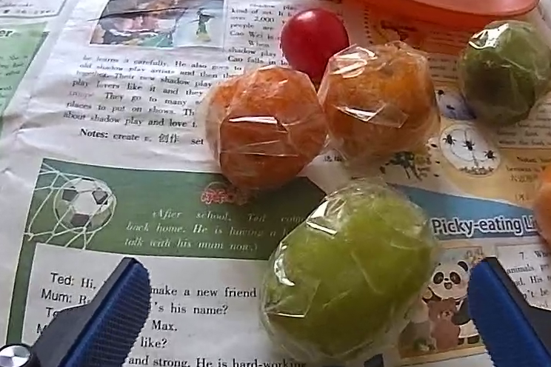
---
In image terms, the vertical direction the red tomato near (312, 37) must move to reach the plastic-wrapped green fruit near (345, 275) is down.
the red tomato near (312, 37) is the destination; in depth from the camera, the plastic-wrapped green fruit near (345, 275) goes farther
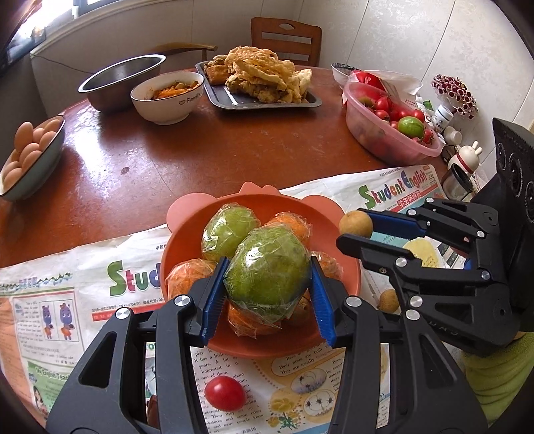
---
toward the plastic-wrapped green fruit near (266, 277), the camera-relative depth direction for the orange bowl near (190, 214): closer
